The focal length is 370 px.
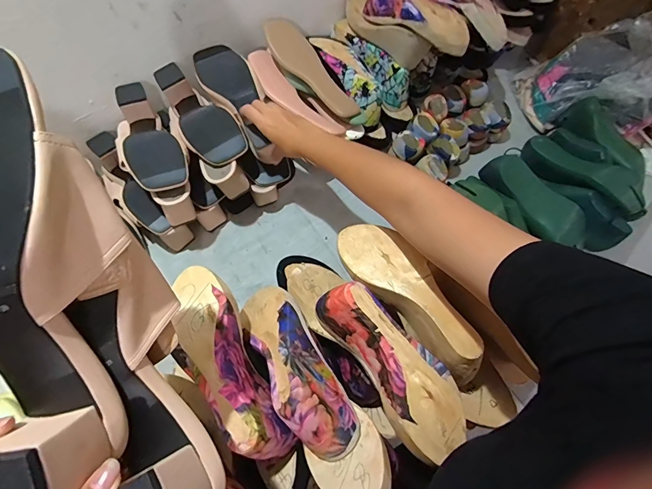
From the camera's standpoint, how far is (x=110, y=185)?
2.368 feet

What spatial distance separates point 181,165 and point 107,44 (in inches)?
9.16

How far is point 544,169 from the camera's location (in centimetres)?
70.6

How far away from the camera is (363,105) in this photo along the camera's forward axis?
73.5 centimetres

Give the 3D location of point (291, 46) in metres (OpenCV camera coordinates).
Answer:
(-0.065, -0.375, 0.696)

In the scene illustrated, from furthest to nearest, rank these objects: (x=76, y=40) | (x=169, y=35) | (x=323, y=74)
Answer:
1. (x=323, y=74)
2. (x=169, y=35)
3. (x=76, y=40)

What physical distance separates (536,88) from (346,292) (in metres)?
0.714

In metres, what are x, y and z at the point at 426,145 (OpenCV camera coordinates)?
(0.199, -0.196, 0.728)

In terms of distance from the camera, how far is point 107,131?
688mm

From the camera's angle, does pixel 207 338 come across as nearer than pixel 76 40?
Yes

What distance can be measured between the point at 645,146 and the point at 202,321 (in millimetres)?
965

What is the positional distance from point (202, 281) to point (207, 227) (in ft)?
0.954

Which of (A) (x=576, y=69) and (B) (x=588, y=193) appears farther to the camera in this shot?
(A) (x=576, y=69)

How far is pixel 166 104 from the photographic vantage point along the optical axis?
0.715 metres

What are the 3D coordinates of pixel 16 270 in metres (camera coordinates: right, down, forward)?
(-0.144, 0.012, 0.172)

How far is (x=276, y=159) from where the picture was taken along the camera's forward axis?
0.632 metres

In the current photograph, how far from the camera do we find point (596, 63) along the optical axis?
2.467 ft

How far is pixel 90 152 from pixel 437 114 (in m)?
0.674

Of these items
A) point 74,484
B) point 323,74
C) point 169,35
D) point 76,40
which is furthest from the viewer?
point 323,74

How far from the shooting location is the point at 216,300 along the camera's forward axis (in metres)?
0.409

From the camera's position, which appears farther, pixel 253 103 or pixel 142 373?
pixel 253 103

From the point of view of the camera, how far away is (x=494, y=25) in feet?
2.286

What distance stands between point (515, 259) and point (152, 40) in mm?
655
